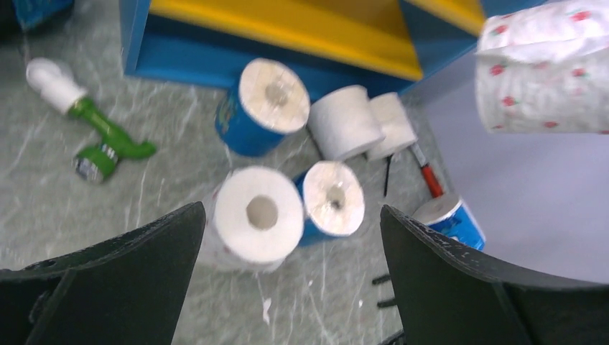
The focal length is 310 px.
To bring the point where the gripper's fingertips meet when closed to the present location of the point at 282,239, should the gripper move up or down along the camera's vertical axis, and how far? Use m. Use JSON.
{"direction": "down", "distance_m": 0.056}

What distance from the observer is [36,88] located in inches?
13.27

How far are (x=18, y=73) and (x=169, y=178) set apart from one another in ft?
0.667

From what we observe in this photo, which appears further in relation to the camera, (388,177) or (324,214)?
(388,177)

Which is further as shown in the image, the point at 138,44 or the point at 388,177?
the point at 388,177

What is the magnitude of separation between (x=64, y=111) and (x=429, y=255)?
0.407m

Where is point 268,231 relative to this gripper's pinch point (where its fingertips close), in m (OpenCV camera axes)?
(-0.032, 0.046, 0.193)

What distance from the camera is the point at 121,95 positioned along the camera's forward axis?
1.360 feet

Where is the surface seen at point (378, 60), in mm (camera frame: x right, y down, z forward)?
(128, -195, 530)

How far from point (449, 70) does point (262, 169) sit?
0.678m

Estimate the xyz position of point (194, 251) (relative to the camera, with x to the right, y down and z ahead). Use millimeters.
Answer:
(-48, 34, 136)

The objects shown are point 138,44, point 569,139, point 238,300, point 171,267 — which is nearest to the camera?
point 171,267

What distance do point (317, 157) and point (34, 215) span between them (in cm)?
40.7

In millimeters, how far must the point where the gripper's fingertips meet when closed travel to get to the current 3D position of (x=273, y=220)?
212

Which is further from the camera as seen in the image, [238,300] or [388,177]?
[388,177]

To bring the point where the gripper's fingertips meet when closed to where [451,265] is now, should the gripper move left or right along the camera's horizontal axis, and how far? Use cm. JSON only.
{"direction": "right", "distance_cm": 4.5}

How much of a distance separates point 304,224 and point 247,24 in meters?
0.266

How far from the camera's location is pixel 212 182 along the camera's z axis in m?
0.446

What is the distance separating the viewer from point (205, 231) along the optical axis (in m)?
0.344

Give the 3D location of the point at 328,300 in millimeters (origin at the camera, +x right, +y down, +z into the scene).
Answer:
(39, 199, 490)

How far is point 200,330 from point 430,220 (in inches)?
17.55

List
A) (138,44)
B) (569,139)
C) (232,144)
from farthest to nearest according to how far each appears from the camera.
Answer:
1. (569,139)
2. (232,144)
3. (138,44)

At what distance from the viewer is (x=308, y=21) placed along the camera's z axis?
1.503 feet

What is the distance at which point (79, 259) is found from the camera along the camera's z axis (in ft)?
0.259

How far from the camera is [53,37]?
1.280 feet

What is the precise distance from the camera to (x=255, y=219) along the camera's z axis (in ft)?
1.128

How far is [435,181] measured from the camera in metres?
0.743
